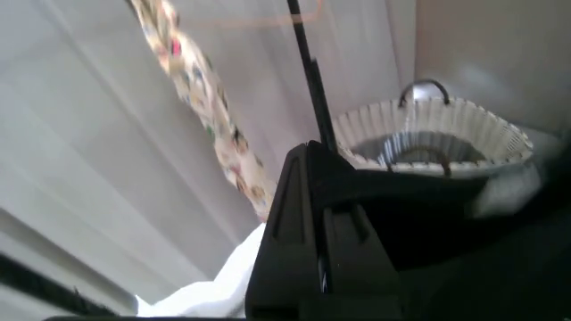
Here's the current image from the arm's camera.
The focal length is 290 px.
Please compute the straight-line distance between point (544, 115) and point (550, 30).
(1) 20.0 centimetres (2) 11.2 centimetres (3) 35.8 centimetres (4) 64.0 centimetres
(3) 35.8 centimetres
Please compute the straight-line distance between point (305, 132) and point (177, 235).
(1) 178.4 centimetres (2) 109.6 centimetres (3) 67.3 centimetres (4) 41.3 centimetres
(3) 67.3 centimetres
Please compute the straight-line distance between point (384, 146) and point (170, 151).
(1) 76.5 centimetres (2) 38.0 centimetres
(1) 76.5 centimetres
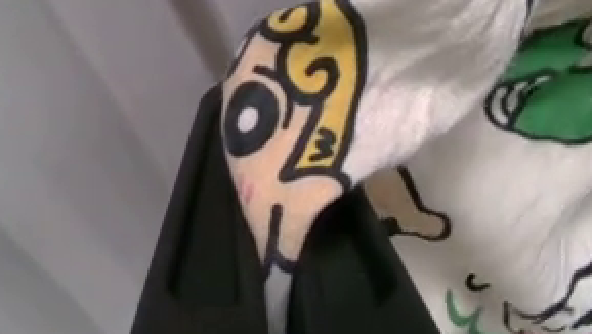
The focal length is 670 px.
Please compute the straight-line distance between point (41, 277) and point (117, 238).
(1) 14.1 centimetres (2) 57.8 centimetres (3) 28.6 centimetres
(1) 14.1 centimetres
Please compute the straight-line distance between point (212, 9) and point (58, 113).
(1) 50.1 centimetres (2) 17.7 centimetres (3) 29.8 centimetres
(3) 29.8 centimetres
Please compute the straight-line distance between point (48, 160) and point (138, 99).
(1) 10.5 centimetres (2) 17.2 centimetres
(2) 17.2 centimetres
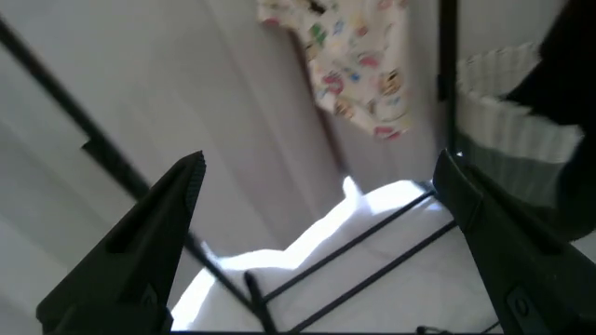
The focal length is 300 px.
Please compute the straight-line distance between point (134, 46) and point (196, 304).
(1) 40.9 centimetres (2) 79.9 centimetres
(2) 79.9 centimetres
Please compute the straight-line distance between point (580, 177) and point (88, 48).
(1) 23.4 centimetres (2) 11.0 centimetres (3) 106.4 centimetres (4) 49.9 centimetres
(3) 106.4 centimetres
Please compute the straight-line distance between point (277, 292) and point (245, 322).
(1) 12.9 centimetres (2) 6.2 centimetres (3) 54.8 centimetres (4) 26.6 centimetres
(1) 12.9 centimetres
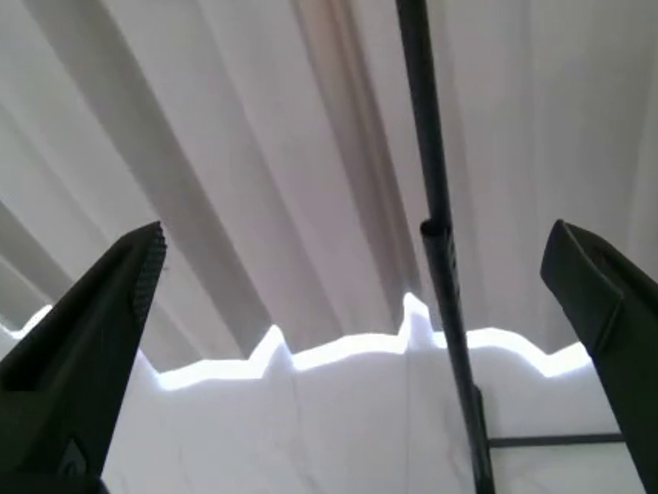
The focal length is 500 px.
Please compute the straight-line distance between point (332, 348) and point (197, 370).
(1) 74.0 centimetres (2) 158.5 centimetres (3) 339.3 centimetres (4) 34.6 centimetres
(4) 34.6 centimetres
Please compute the straight-line distance between point (624, 362) and point (219, 442).
(1) 60.6 centimetres (2) 109.4 centimetres
(2) 109.4 centimetres
Please compute the straight-line distance between point (517, 487) and point (302, 348).
(1) 102.0 centimetres (2) 193.7 centimetres (3) 28.3 centimetres (4) 53.7 centimetres
(4) 53.7 centimetres
